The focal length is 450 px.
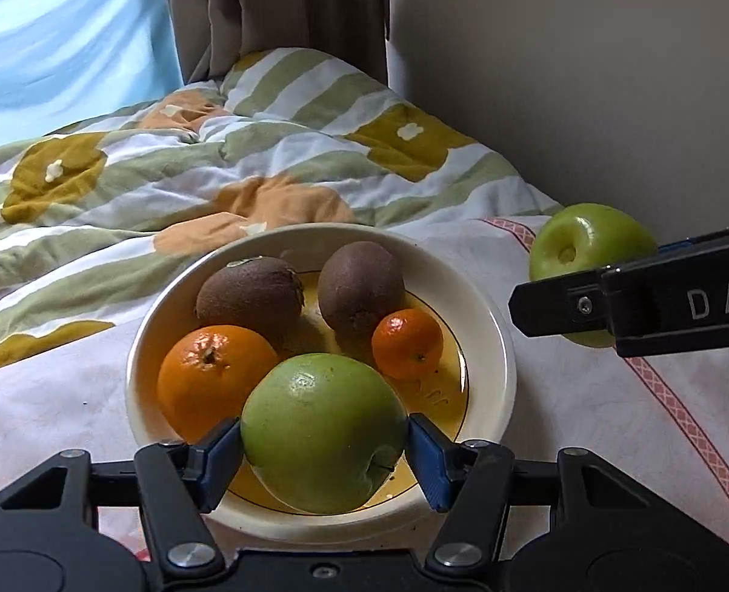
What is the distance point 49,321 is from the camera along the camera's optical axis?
0.504 meters

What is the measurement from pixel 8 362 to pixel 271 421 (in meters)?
0.550

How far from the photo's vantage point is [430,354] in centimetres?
22.6

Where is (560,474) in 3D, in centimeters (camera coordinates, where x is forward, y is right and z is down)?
(8.8, 4.4, 3.9)

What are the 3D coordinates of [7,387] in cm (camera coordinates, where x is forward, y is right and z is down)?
(23.0, -23.9, 5.9)

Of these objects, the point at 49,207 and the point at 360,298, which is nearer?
the point at 360,298

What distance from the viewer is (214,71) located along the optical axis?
1056mm

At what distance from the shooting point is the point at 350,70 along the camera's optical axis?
0.944m

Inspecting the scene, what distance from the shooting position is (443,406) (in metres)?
0.231

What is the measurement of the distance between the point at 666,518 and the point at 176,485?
3.76 inches

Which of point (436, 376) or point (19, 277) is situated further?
point (19, 277)

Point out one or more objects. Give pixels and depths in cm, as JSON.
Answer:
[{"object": "bowl", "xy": [490, 326], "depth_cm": 23.9}, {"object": "mandarin", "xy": [408, 345], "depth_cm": 22.4}]

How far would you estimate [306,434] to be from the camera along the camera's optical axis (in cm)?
12.1

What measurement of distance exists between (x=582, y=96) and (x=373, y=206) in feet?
1.624

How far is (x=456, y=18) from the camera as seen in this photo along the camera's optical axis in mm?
954

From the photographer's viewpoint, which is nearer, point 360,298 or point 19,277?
point 360,298

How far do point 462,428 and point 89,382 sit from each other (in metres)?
0.221

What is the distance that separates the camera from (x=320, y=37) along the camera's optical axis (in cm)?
117.1
